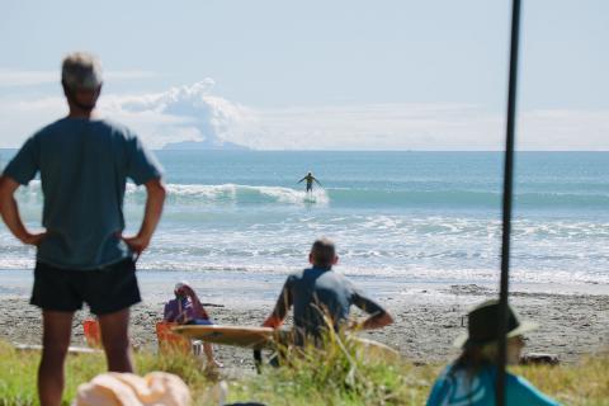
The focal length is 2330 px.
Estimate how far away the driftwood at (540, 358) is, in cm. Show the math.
Opposite edges: (519, 360), (560, 360)
Actual span ≈ 34.0 cm
Apparent span = 560 − 519 = 41 px
Depth = focal length × actual span ÷ apparent span = 2330 × 34.0 ÷ 41 = 1932.2 cm
